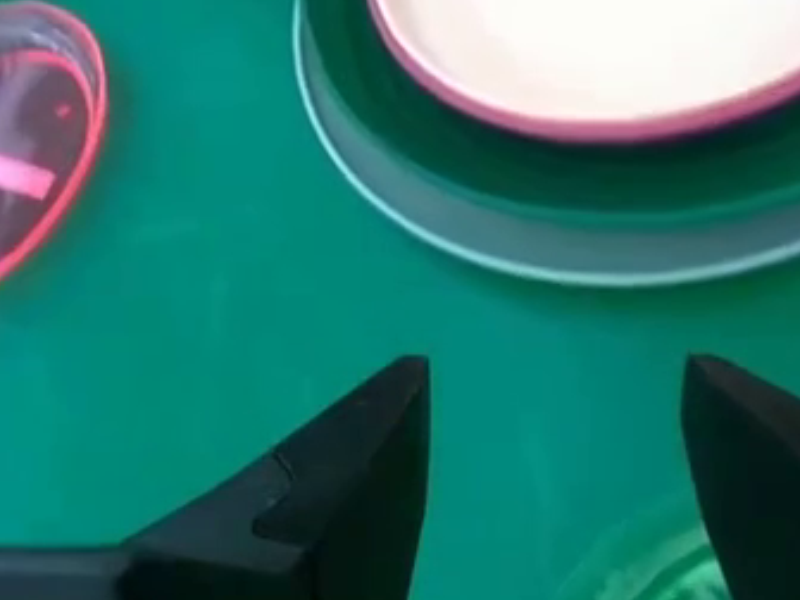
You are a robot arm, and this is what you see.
Left/right offset of the pale blue plate located at (x=410, y=194) with respect to the end effector?
Left 3.5 cm.
Left or right of the claw is the pink plate located at (x=432, y=60)?
Left.
how far up or down should you move the gripper, in its own frame, to line up on the pink plate located at (x=432, y=60)?
Up 3.6 cm.
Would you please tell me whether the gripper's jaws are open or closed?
They are open.
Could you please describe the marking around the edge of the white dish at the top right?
It has a pink band around its rim.
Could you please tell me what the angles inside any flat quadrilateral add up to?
The angles inside a flat quadrilateral add up to 360 degrees.
Estimate how much forward motion is left before the fingertips draw even with the pink plate located at (x=432, y=60).
14.7 cm.
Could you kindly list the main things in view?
Several round dishes, a green surface and two black gripper fingers.
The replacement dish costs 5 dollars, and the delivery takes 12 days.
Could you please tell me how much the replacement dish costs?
The replacement dish costs 5 dollars.
